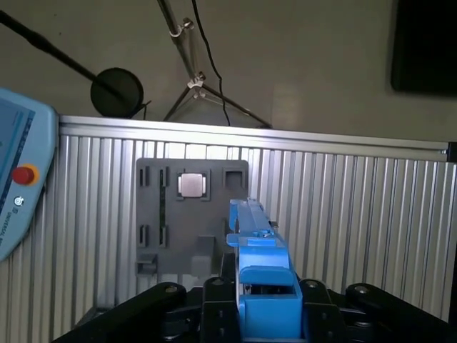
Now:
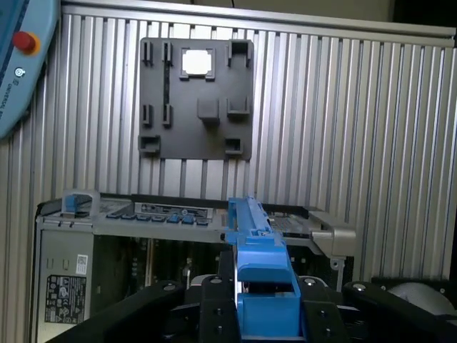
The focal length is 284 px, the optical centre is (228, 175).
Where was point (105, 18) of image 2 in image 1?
[101, 138]
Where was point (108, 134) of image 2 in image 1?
[105, 252]
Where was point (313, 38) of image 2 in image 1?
[307, 155]
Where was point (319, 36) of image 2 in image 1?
[313, 152]
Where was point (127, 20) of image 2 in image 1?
[123, 140]
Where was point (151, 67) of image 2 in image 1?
[147, 189]
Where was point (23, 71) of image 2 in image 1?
[22, 199]
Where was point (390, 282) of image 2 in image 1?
out of view
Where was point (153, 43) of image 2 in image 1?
[149, 165]
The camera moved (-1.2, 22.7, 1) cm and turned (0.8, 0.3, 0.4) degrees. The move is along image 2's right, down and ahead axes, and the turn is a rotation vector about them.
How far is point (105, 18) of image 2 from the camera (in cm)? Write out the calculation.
In image 1: (101, 138)
Lens distortion: small
With the camera's turn undone = (101, 138) rotated by (-0.8, -0.3, -0.4) degrees = (99, 143)
Shift in y = 143 - 18 = 125 px
Pixels from centre = 143 - 175 = -32 px
Depth = (focal length * move down - pixels from centre * move ahead) / shift = (284 * 22.7 - (-32) * 1) / 125 = (6446.8 - (-32)) / 125 = 6478.8 / 125 = 51.8 cm
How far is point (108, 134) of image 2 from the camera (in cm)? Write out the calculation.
In image 1: (105, 252)
Lens distortion: small
With the camera's turn undone = (105, 252) rotated by (-0.8, -0.3, -0.4) degrees = (103, 257)
Shift in y = 257 - 134 = 123 px
Pixels from centre = 257 - 175 = 82 px
Depth = (focal length * move down - pixels from centre * move ahead) / shift = (284 * 22.7 - 82 * 1) / 123 = (6446.8 - 82) / 123 = 6364.8 / 123 = 51.7 cm
